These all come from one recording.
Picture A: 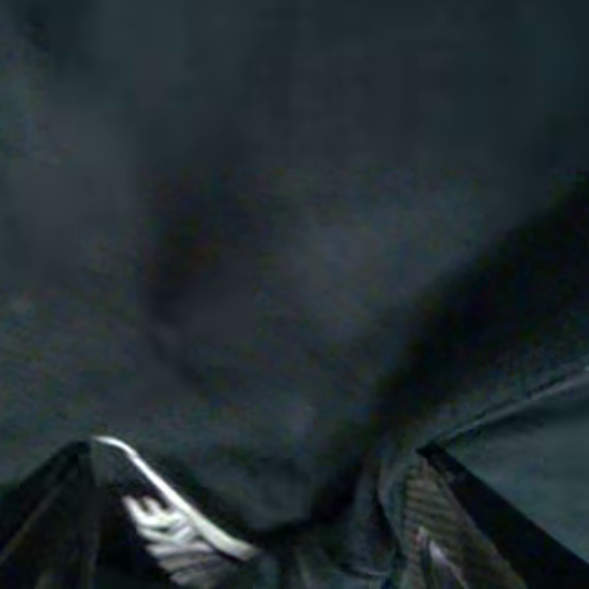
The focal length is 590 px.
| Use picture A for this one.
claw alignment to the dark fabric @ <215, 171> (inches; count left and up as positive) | [0.2, 1.6] |
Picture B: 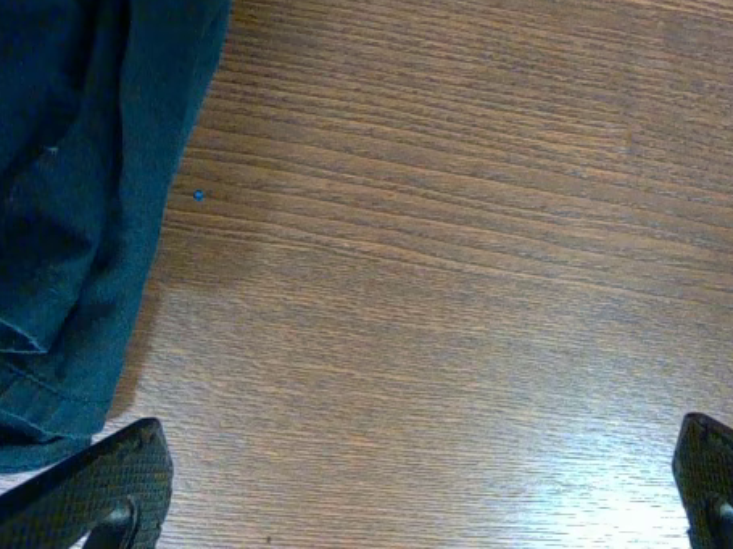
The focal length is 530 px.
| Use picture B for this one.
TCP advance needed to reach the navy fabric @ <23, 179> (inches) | 2.3 |
